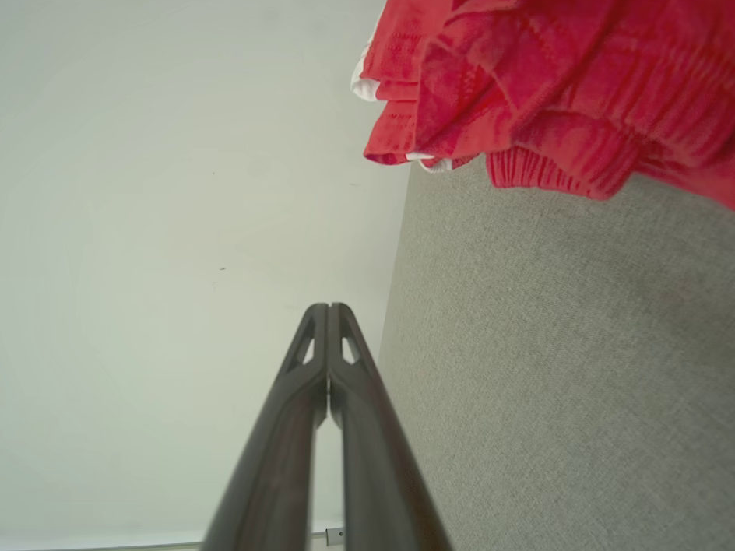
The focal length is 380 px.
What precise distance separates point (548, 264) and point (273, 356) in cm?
61.1

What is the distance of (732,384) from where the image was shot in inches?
4.30

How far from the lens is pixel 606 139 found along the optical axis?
94 mm

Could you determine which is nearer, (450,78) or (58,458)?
(450,78)

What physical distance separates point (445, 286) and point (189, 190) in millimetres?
420

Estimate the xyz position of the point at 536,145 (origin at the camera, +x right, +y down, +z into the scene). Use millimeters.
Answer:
(46, -36, 107)

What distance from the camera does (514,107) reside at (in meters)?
0.10

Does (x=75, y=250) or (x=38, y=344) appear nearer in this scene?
(x=75, y=250)

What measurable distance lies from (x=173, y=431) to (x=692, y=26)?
0.92 metres

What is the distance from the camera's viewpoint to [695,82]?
0.08 m

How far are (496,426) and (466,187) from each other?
14.5cm

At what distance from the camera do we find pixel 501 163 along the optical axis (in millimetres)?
143

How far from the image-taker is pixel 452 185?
276 millimetres

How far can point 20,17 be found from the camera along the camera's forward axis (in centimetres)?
39.4

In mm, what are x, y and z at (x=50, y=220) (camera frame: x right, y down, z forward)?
(-461, -80, 517)

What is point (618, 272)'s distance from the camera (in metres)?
0.14

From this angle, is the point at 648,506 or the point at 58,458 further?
the point at 58,458

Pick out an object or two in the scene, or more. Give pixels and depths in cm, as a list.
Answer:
- garment (592, 80): 8.7 cm
